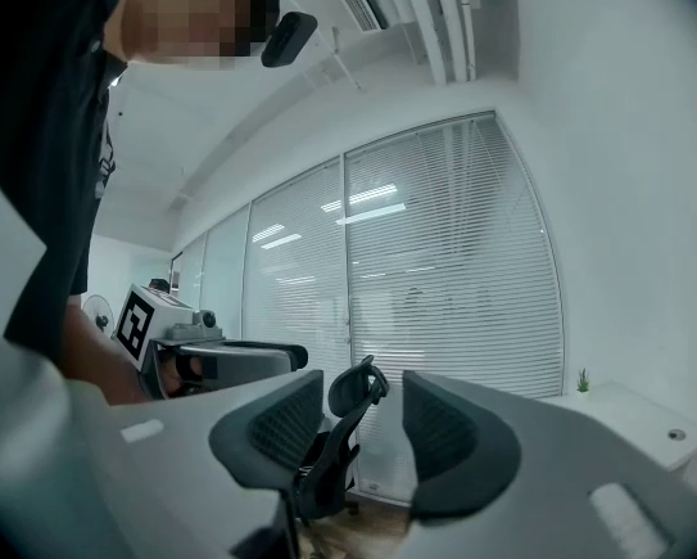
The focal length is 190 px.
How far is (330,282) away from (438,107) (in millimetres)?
1389

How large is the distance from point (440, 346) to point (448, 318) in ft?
0.465

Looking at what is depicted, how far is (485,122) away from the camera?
2.733 feet

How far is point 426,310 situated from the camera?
35.53 inches

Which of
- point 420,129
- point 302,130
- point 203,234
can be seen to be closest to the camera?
point 420,129

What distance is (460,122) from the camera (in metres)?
0.910

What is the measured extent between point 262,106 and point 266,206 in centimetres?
124.4

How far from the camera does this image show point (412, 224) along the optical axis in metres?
0.989

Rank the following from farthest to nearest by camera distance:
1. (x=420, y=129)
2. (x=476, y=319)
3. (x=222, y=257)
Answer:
(x=222, y=257) → (x=420, y=129) → (x=476, y=319)

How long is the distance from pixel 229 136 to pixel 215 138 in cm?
18.5

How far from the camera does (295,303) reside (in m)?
1.282

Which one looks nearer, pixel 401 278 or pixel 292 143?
pixel 401 278

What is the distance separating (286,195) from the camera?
1.499 m

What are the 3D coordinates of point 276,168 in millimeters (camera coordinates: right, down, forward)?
(-683, -1023, 1617)

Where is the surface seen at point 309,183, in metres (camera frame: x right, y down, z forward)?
(-0.303, -0.739, 1.391)

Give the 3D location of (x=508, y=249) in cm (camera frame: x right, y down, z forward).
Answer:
(76.2, -13.7, 74.8)

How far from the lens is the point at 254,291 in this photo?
4.968 ft

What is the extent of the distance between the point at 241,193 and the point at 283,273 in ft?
3.930

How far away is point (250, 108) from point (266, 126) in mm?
317

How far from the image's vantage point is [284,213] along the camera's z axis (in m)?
1.476

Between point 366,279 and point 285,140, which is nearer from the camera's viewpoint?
point 366,279

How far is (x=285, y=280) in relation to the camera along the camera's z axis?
1.357m
